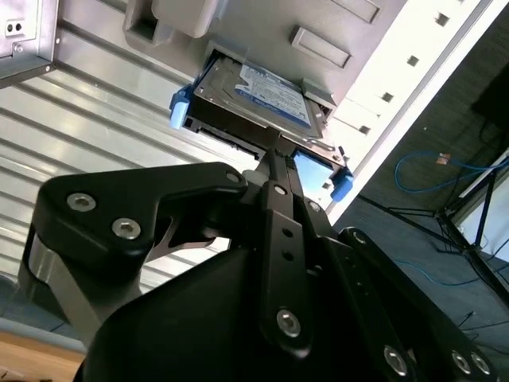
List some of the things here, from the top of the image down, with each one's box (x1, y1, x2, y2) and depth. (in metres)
blue drive bracket: [169, 84, 193, 130], 0.166 m
blue cable: [394, 151, 509, 193], 0.961 m
blue drive bracket: [331, 167, 354, 202], 0.191 m
black metal stand: [358, 169, 509, 309], 1.115 m

